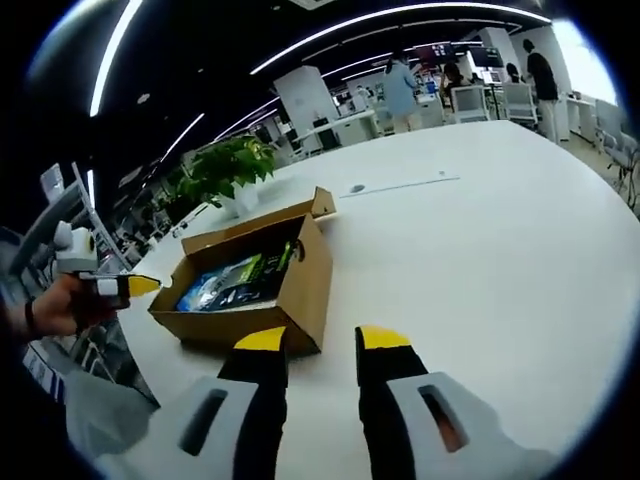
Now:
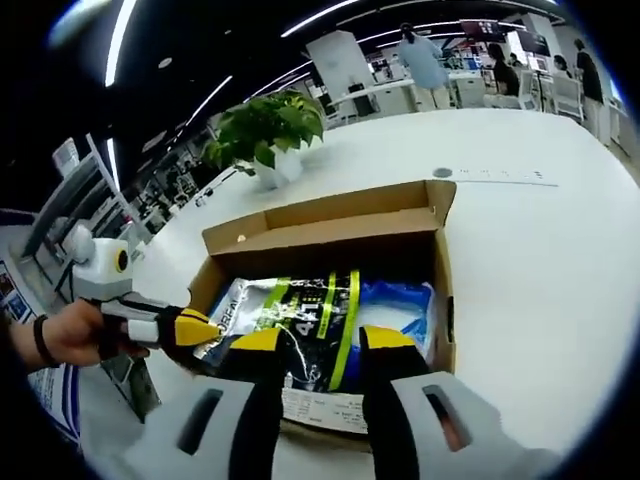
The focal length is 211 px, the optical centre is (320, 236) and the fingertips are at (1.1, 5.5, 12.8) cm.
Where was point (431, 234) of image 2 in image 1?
[302, 219]
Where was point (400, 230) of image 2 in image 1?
[284, 219]
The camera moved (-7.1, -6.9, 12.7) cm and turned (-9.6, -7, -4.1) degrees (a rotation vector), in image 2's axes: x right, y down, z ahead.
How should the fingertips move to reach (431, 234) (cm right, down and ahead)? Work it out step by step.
In image 1: (302, 219)
Lens distortion: too large to triangulate
Depth by eye ≈ 14.7 cm
Right of the camera ≈ 8.5 cm
Down from the camera ≈ -0.1 cm
From the fingertips = (right, down, depth) − fingertips = (8.5, -0.1, 14.7) − (1.1, 5.5, 12.8) = (7.4, -5.6, 1.9) cm
If I closed now, would that point be between the fingertips? no
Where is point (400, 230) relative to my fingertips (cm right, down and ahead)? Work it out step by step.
In image 1: (284, 219)
Lens distortion: small
With the camera's turn undone = (284, 219) rotated by (9.6, 7, 4.1) degrees = (312, 181)
Shift in x = 312 − 400 = -88 px
Pixels from centre = 312 − 320 = -8 px
Depth = (focal length × move right − pixels from centre × move ahead) ÷ shift = (211 × (-7.1) − (-8) × 12.7) ÷ (-88) = (-1498.1 − (-101.6)) ÷ (-88) = -1396.5 ÷ (-88) = 15.9 cm
Right of the camera ≈ 6.3 cm
Down from the camera ≈ -0.4 cm
From the fingertips = (right, down, depth) − fingertips = (6.3, -0.4, 15.9) − (1.1, 5.5, 12.8) = (5.2, -5.9, 3.1) cm
If I closed now, would that point be between the fingertips? no
